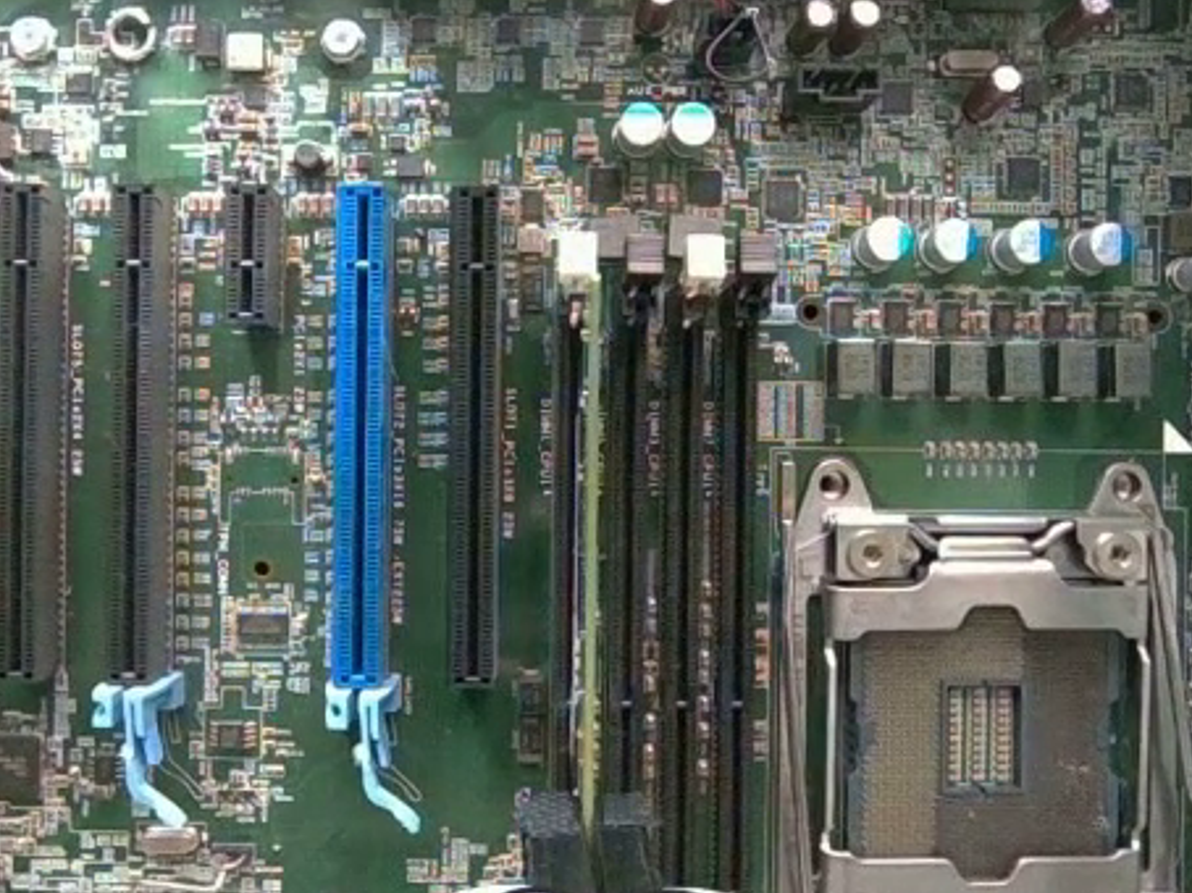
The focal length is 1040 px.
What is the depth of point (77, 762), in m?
0.192
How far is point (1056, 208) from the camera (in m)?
0.195
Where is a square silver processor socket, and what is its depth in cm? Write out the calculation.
Location: (983, 718)
Edge pixels: (789, 726), (1180, 736)
Span in the image = √((1180 − 789)² + (736 − 726)²) = 391 px
Real span ≈ 7.4 cm
Depth = focal length × real span ÷ span in the image = 1040 × 7.4 ÷ 391 = 19.7 cm
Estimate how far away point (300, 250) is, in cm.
19.3
